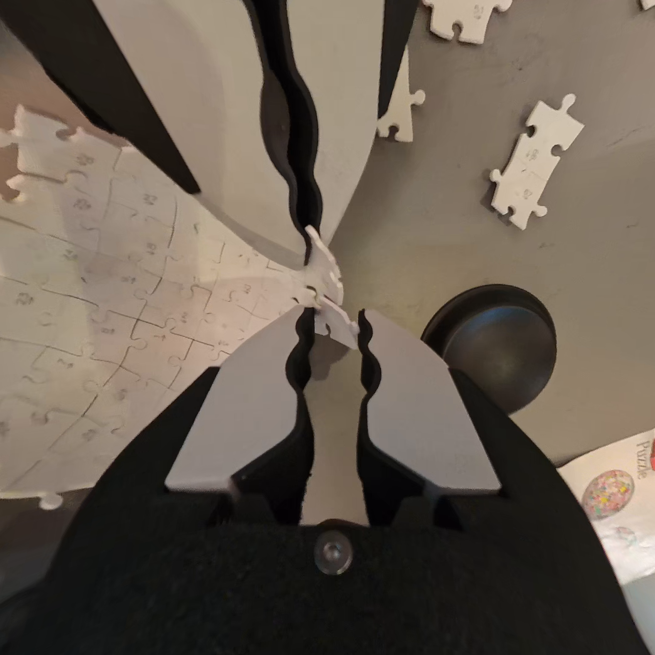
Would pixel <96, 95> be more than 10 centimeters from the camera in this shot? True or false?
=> False.
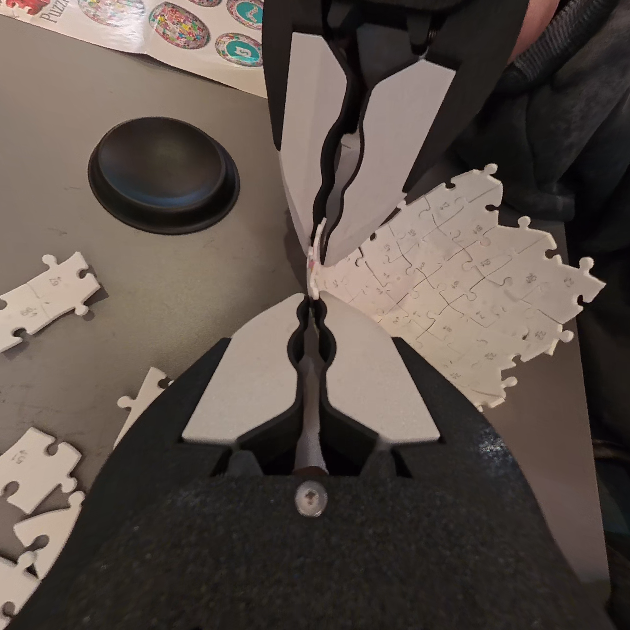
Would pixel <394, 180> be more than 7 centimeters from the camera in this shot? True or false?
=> True.
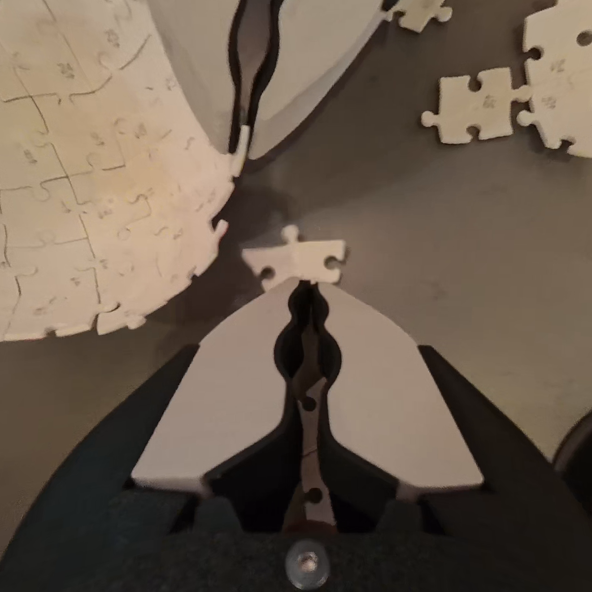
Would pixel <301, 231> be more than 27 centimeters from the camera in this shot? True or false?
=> False.
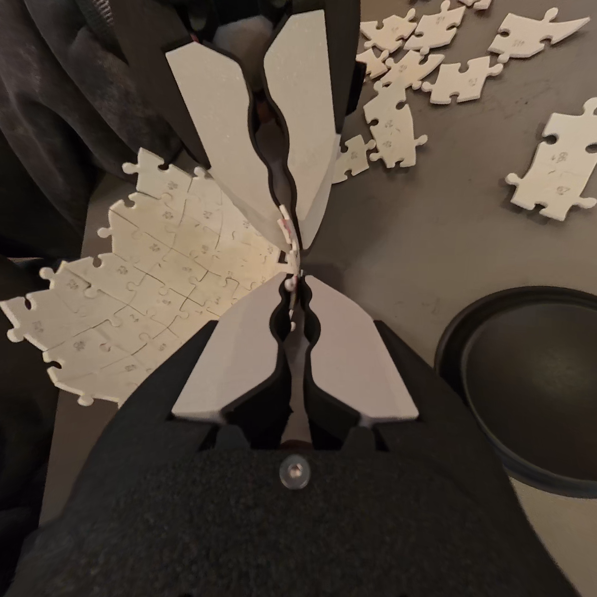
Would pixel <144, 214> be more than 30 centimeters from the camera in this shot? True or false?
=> False.
